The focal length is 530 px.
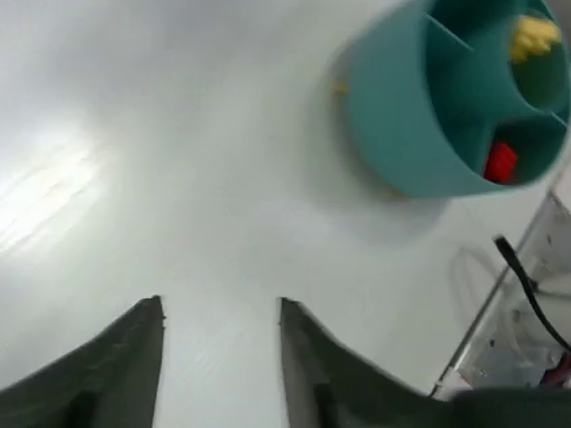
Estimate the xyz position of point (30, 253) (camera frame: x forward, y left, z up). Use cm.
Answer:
(28.5, 14.3, -2.2)

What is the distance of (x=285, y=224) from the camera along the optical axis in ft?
1.220

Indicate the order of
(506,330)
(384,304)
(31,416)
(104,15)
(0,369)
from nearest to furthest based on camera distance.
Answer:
(31,416) < (0,369) < (104,15) < (384,304) < (506,330)

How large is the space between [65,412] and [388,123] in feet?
1.009

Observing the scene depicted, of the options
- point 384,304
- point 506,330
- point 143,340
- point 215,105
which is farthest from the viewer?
point 506,330

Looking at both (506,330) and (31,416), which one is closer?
(31,416)

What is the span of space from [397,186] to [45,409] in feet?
1.121

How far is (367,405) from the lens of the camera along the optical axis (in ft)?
0.239

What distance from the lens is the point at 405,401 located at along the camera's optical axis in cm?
7.5

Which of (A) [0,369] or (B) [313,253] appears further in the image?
(B) [313,253]

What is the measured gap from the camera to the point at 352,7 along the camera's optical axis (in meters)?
0.422

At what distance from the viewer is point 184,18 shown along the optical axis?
34.8 centimetres

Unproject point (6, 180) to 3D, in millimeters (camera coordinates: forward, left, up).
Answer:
(283, 155, 19)

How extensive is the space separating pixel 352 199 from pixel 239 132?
102 mm

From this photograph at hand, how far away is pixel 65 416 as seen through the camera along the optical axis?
0.067 m

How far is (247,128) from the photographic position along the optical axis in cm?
36.4

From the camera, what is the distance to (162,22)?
340 mm

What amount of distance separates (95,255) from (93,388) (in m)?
0.238

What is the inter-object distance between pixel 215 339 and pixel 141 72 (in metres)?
0.176

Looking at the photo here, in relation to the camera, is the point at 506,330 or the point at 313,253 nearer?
the point at 313,253

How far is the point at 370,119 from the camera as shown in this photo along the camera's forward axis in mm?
361

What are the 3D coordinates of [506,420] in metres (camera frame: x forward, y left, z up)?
(0.033, -0.014, -0.013)

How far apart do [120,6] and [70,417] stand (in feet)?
1.020
